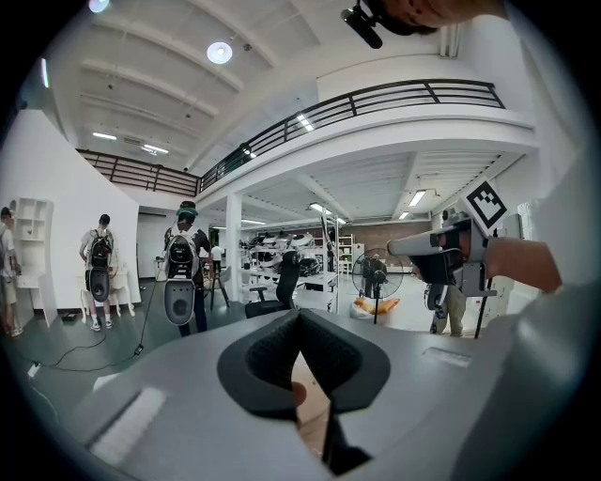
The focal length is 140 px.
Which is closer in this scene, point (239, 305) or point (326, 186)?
point (239, 305)

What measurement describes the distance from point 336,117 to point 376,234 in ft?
16.762

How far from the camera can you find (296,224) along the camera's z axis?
209.9cm

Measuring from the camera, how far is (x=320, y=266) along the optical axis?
241.9 centimetres

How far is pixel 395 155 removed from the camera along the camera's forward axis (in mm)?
1900

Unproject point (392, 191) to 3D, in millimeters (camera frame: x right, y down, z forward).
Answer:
(2470, -1320, 3345)

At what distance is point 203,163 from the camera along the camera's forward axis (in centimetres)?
578.9

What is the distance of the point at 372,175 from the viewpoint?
8.744 ft

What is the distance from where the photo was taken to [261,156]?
2.227 meters

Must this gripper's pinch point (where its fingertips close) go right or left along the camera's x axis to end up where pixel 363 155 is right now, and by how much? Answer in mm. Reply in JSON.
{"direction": "right", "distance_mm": 822}

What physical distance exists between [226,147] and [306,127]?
191.49 inches

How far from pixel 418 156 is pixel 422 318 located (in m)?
2.834

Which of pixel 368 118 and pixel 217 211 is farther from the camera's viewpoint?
pixel 217 211

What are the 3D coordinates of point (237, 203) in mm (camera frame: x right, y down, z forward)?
(-1392, -802, 2912)

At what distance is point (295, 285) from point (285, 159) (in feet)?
6.146

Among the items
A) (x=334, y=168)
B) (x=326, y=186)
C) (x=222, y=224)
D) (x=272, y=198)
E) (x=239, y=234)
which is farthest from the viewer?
(x=222, y=224)

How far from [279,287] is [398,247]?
182.6 centimetres

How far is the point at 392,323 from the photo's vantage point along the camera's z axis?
2.062m

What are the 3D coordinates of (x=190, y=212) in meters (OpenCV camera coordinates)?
(-1.190, -0.293, 1.293)

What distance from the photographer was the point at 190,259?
1.237 m

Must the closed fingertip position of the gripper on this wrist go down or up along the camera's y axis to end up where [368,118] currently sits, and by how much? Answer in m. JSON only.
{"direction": "up", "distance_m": 1.557}

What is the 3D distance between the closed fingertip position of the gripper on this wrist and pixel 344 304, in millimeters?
3425

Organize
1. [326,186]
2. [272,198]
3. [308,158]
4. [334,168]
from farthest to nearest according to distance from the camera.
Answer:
[272,198]
[326,186]
[334,168]
[308,158]

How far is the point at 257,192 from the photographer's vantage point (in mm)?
3558

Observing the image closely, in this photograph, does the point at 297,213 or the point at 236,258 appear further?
the point at 297,213

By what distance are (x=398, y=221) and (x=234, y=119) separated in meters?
6.976

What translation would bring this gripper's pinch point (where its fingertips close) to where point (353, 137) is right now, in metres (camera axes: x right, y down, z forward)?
(0.672, -1.371, 1.423)
